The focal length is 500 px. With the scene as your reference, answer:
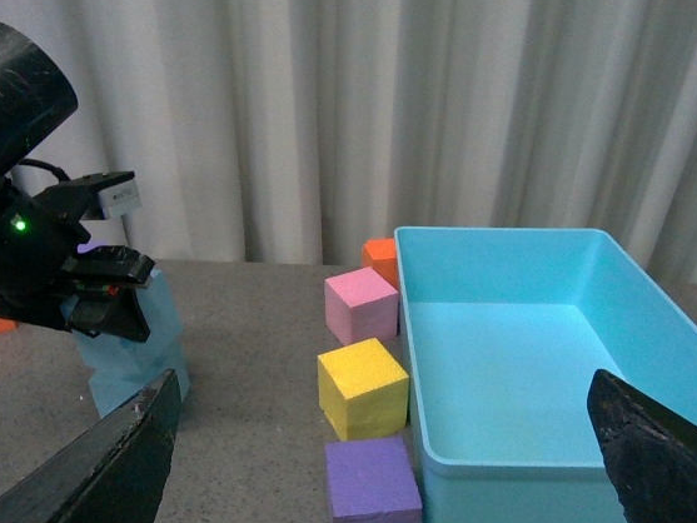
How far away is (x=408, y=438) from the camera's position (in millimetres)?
435

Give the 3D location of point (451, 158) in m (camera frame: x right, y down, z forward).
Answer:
(0.140, -0.141, 0.690)

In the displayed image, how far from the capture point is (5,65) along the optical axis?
263mm

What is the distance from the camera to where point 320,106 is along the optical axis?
25.17 inches

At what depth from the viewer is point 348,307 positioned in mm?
510

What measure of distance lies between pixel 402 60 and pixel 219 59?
8.54 inches

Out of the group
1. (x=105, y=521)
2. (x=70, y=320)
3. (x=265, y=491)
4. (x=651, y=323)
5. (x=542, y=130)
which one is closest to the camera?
(x=105, y=521)

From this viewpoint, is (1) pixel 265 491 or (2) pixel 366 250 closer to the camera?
(1) pixel 265 491

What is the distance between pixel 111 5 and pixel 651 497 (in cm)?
67.4

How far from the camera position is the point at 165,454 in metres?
0.09

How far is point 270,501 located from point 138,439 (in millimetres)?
340

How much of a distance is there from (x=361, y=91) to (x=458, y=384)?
14.85 inches

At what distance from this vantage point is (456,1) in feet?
1.96

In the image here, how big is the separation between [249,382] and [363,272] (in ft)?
0.57

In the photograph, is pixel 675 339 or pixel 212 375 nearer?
pixel 675 339

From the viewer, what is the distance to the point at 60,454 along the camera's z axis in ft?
0.23

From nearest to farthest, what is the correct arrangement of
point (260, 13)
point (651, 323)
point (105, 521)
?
1. point (105, 521)
2. point (651, 323)
3. point (260, 13)

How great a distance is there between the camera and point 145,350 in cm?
39.7

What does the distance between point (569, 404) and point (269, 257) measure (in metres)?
0.45

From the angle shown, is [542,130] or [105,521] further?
[542,130]

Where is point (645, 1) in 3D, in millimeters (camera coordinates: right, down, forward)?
(321, -281, 550)

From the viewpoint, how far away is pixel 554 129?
2.201ft

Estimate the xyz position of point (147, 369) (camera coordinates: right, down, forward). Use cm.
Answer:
(-16.7, 9.0, 40.5)
